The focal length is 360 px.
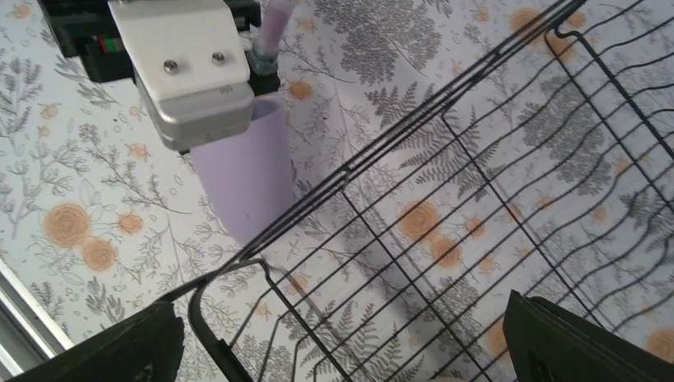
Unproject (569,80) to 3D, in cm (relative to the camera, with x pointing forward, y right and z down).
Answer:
(36.8, 24.7, -11.7)

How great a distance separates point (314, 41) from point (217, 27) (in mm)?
213

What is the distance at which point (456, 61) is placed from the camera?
1.187 feet

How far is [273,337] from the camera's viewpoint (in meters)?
0.33

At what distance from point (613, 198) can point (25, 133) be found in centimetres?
58.3

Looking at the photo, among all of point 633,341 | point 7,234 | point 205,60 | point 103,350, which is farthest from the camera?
point 633,341

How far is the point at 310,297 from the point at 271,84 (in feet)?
0.75

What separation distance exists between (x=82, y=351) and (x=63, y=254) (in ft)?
1.08

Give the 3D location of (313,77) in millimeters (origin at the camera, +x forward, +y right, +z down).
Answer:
(351, -24, -112)

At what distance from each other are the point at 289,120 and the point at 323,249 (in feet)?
0.42

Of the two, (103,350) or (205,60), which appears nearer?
(103,350)

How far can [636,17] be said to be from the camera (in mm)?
379

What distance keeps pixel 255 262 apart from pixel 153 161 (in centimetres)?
13.6

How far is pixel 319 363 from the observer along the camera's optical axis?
1.082 feet

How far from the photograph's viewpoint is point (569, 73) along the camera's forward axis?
1.210 feet

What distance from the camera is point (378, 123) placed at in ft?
1.16

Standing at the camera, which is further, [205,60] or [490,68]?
[490,68]

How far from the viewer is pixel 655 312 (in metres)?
0.36

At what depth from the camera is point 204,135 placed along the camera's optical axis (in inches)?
6.32

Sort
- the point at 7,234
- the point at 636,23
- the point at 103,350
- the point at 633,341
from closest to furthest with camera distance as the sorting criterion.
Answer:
the point at 103,350 < the point at 7,234 < the point at 633,341 < the point at 636,23

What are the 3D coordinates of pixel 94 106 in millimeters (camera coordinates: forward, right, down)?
(336, -229, -79)

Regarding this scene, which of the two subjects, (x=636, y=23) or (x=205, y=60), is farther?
(x=636, y=23)

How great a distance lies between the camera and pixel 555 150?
1.188 ft
